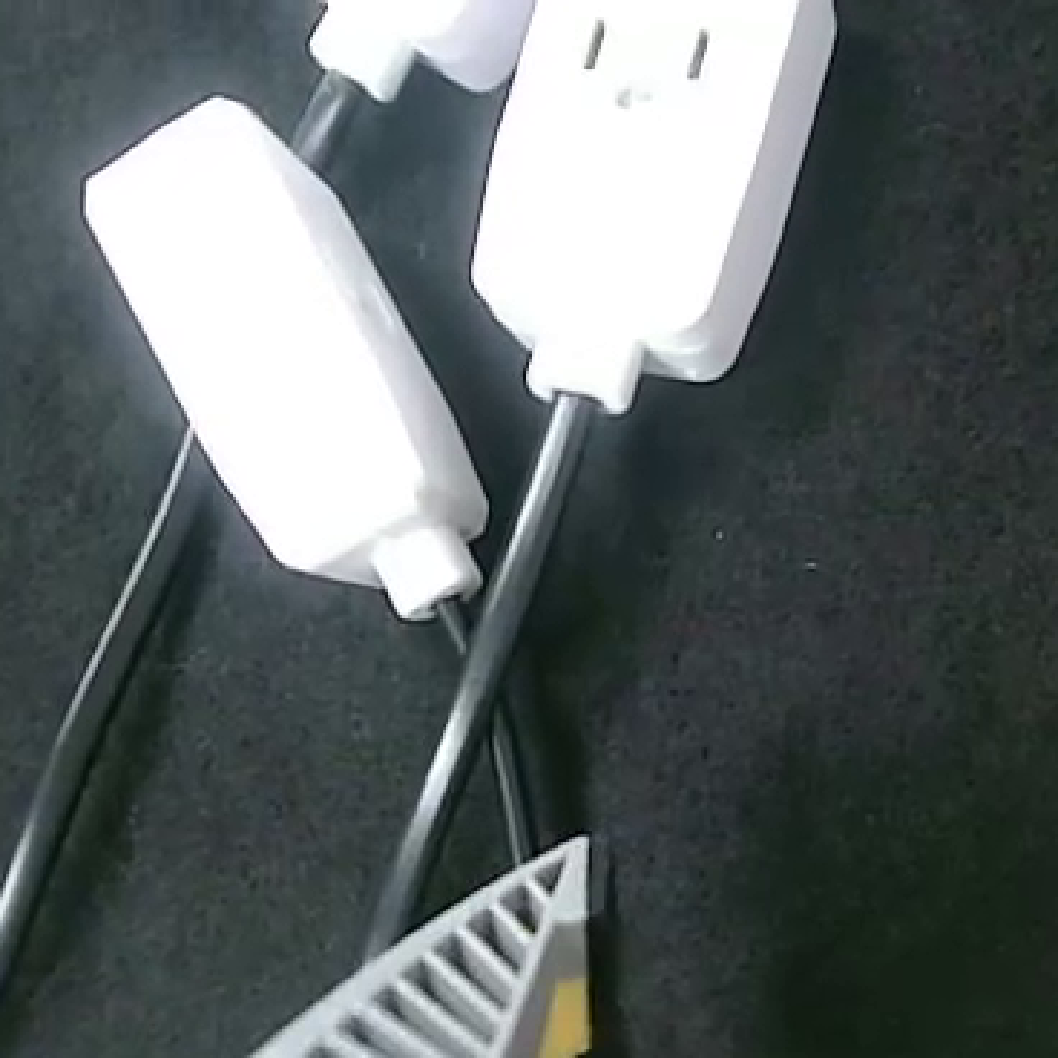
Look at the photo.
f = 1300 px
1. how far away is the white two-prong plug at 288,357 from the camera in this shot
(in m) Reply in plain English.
The camera is separated from the white two-prong plug at 288,357 by 0.139 m.
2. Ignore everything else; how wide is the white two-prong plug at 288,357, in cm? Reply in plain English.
The white two-prong plug at 288,357 is approximately 2.8 cm in width.
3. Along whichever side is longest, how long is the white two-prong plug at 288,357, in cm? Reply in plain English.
Taking its longest dimension, the white two-prong plug at 288,357 measures about 5.9 cm.
